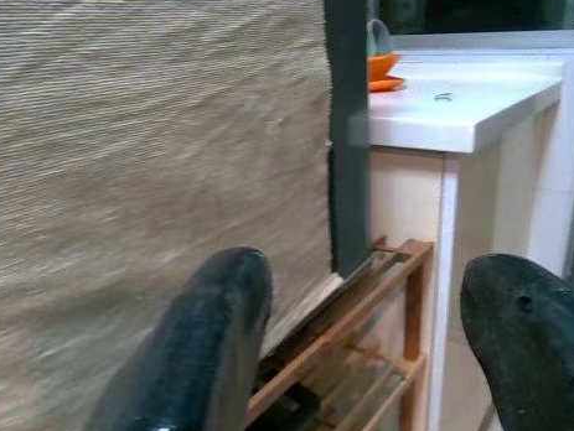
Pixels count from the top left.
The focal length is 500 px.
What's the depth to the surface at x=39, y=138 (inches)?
9.5 inches
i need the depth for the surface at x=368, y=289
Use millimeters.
583 millimeters
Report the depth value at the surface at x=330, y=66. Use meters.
0.425 meters
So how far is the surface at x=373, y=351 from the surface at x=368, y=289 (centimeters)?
16.4 centimeters
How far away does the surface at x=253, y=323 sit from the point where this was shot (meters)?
0.086 meters
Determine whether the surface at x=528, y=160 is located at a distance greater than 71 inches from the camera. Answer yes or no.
no
